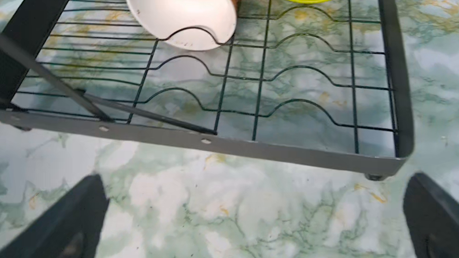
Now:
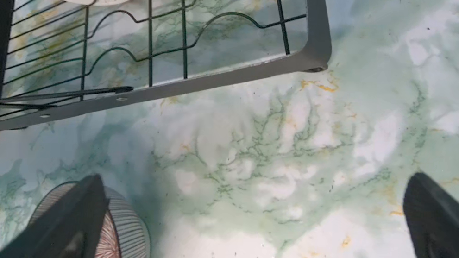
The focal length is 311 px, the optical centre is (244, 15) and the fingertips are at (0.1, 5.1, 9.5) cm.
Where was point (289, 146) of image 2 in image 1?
[335, 241]
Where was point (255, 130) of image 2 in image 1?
[303, 215]
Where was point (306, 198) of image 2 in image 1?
out of view
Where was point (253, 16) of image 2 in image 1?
[328, 112]
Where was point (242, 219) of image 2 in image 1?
out of view
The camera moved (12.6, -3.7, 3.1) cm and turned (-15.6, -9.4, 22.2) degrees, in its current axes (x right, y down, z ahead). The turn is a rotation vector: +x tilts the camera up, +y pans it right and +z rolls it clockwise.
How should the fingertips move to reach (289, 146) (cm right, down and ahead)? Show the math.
Same point in image 1: (335, 241)
Lens distortion: small
Corrected for the turn = (335, 241) rotated by (15.6, 9.4, -22.2) degrees = (438, 89)
Disparity in x = 438 - 289 = 149 px
Pixels from centre = 438 - 244 = 194 px
Depth = (focal length * move right - pixels from centre * move ahead) / disparity = (311 * 12.6 - 194 * 3.1) / 149 = (3918.6 - 601.4) / 149 = 3317.2 / 149 = 22.3 cm
Right of the camera ≈ 3.2 cm
Down from the camera ≈ 8.8 cm
Offset = (right, down, depth) - fingertips = (3.2, 8.8, 22.3) - (0.1, 5.1, 9.5) = (3.1, 3.7, 12.8) cm
Between the fingers? no
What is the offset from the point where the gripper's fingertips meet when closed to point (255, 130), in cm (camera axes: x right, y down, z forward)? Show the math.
Same point in image 1: (303, 215)
Lens distortion: small
Corrected for the turn = (303, 215) rotated by (15.6, 9.4, -22.2) degrees = (400, 78)
Disparity in x = 400 - 255 = 145 px
Pixels from centre = 400 - 244 = 156 px
Depth = (focal length * move right - pixels from centre * move ahead) / disparity = (311 * 12.6 - 156 * 3.1) / 145 = (3918.6 - 483.6) / 145 = 3435 / 145 = 23.7 cm
Right of the camera ≈ 0.8 cm
Down from the camera ≈ 8.2 cm
Offset = (right, down, depth) - fingertips = (0.8, 8.2, 23.7) - (0.1, 5.1, 9.5) = (0.7, 3.1, 14.2) cm
Between the fingers? no
